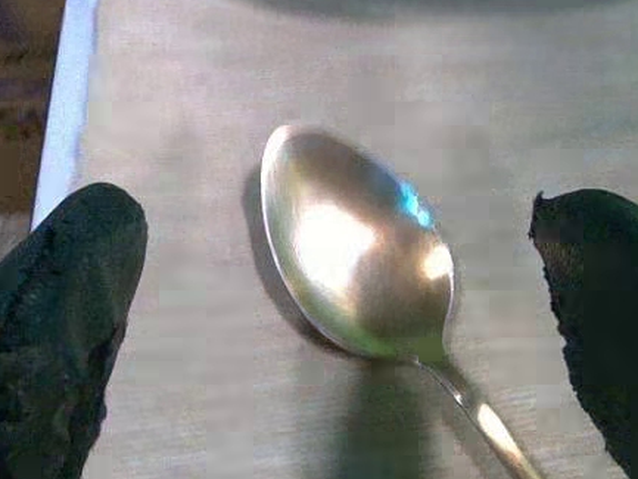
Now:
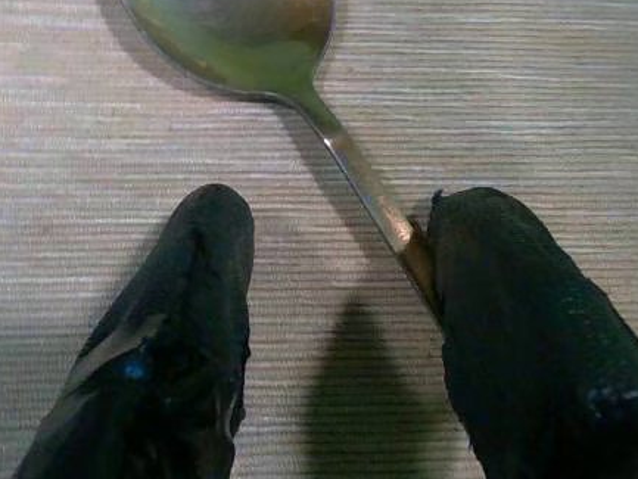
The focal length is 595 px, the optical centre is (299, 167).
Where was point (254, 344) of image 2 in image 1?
out of view
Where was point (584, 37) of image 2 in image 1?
hidden
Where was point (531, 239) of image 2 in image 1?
on the gripper
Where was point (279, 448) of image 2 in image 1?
out of view
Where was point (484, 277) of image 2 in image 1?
on the gripper
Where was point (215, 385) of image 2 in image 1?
on the gripper
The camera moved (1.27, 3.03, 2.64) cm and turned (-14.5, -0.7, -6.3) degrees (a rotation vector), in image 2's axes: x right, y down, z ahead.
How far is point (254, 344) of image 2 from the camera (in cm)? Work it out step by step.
Same point in image 1: out of view, so can't triangulate
Estimated depth ≈ 9.6 cm
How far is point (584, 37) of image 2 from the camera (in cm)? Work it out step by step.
Same point in image 1: hidden, so can't triangulate
Estimated depth ≈ 12.2 cm
